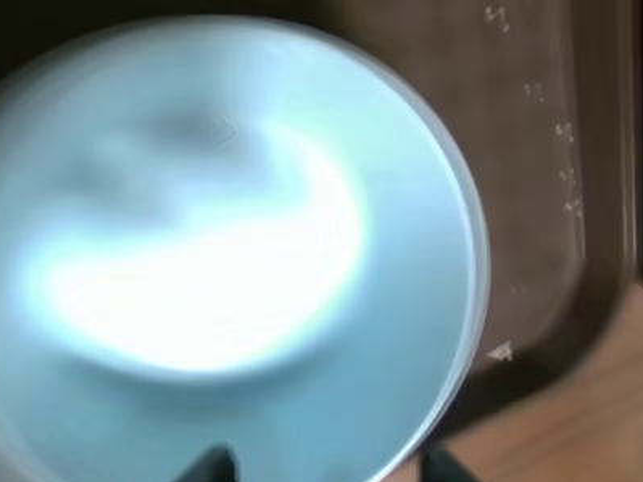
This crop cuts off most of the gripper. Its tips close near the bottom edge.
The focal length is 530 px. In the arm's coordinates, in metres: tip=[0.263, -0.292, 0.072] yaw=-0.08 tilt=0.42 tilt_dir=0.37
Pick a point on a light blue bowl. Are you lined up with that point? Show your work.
Light blue bowl: pixel (195, 268)
Spot straight below the gripper: (228, 338)
Offset right in the picture ≈ -0.009 m
Offset up in the picture ≈ 0.022 m
Picture right, in the arm's axes = (cos(yaw), sin(yaw)) = (cos(-0.08), sin(-0.08)) = (0.997, -0.080)
Picture up, in the arm's axes = (-sin(yaw), cos(yaw)) = (0.080, 0.997)
Move = offset right · picture right + offset up · picture up = -0.009 · (0.997, -0.080) + 0.022 · (0.080, 0.997) = (-0.007, 0.023) m
Target = tip + move = (0.263, -0.292) + (-0.007, 0.023) = (0.256, -0.269) m
Distance to move = √((-0.007)² + 0.023²) = 0.024 m
Lined up (within 0.02 m)? 0.024 ≥ 0.02, so no
